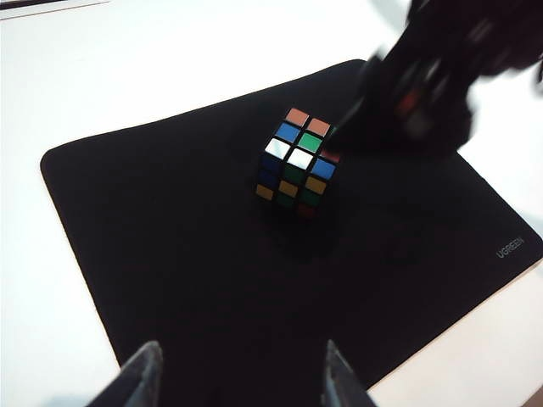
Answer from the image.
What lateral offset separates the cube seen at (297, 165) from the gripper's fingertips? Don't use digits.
Two centimetres to the right

